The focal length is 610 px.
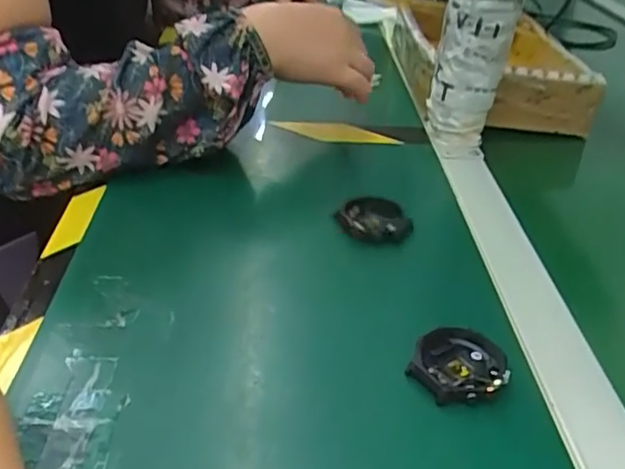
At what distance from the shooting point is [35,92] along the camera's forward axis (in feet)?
1.46

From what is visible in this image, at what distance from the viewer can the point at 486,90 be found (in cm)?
54.3

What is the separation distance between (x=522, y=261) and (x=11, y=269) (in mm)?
543

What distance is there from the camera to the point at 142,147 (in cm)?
47.9

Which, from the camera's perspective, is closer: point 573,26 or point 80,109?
point 80,109

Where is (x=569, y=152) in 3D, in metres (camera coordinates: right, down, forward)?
(0.265, -0.085, 0.633)

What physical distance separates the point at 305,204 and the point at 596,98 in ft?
1.01

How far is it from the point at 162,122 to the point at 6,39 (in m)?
0.12

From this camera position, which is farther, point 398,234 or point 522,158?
point 522,158

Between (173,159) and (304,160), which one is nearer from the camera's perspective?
(173,159)

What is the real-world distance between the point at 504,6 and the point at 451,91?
8.1 centimetres

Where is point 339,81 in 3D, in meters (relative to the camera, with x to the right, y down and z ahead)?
(0.023, -0.132, 0.528)

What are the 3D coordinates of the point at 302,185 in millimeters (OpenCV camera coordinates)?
(-10, -47, 598)

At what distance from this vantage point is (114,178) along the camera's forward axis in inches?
18.69

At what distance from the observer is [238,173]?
52.8 centimetres

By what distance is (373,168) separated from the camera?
597 mm

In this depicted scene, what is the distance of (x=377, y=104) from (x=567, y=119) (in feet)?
0.64

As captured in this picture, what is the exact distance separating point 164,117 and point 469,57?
0.26 meters

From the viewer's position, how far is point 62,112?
0.45 m

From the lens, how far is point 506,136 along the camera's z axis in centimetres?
62.1

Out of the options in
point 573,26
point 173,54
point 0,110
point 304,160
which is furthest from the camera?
point 573,26

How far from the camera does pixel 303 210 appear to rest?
0.60m

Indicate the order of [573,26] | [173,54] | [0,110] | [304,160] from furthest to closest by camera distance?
[573,26] > [304,160] > [173,54] > [0,110]
